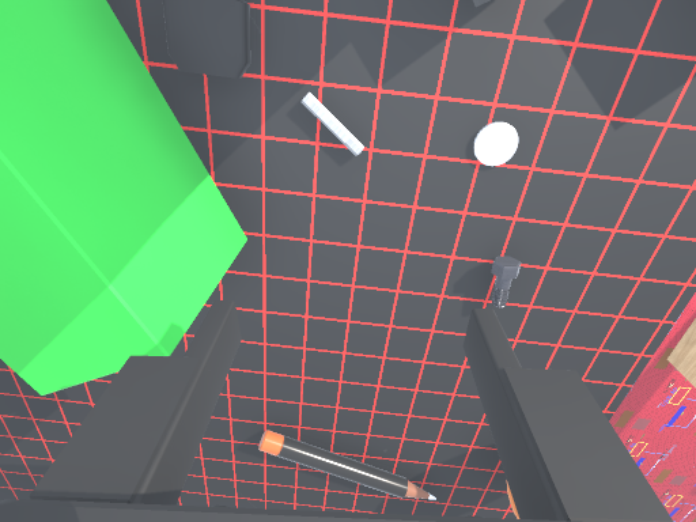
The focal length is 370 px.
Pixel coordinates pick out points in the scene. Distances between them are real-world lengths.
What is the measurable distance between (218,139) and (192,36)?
0.043m

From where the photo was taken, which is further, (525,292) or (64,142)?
(525,292)

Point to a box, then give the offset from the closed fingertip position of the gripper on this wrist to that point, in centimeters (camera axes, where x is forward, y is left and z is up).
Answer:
(95, 201), offset (0.3, 7.9, 3.8)

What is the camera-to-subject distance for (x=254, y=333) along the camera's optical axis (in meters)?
0.235

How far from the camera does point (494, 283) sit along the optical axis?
0.683 ft

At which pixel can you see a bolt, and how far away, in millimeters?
[503, 279], 195 millimeters

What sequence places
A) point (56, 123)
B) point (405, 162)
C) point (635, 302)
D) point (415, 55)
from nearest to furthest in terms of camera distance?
point (56, 123) → point (415, 55) → point (405, 162) → point (635, 302)

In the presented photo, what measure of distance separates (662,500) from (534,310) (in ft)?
7.299

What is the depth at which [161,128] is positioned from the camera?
15.9 cm

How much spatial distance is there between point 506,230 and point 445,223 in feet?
0.105

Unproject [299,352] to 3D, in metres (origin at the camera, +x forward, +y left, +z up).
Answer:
(0.240, 0.031, -0.059)

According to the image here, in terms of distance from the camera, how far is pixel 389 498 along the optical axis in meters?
0.314

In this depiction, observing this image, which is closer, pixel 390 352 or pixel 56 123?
pixel 56 123

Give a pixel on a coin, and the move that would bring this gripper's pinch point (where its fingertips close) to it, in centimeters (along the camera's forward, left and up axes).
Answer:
(495,143), offset (5.8, -6.6, 7.3)

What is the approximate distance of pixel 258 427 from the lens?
0.913 feet

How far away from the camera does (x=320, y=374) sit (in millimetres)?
249

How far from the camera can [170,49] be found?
0.151 meters

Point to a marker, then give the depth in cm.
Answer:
(340, 465), 27.8 cm

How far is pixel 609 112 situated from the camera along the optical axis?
0.536 ft

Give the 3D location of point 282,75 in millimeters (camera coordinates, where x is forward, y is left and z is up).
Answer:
(163, 29, 81)

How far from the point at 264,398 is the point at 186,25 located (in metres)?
0.224
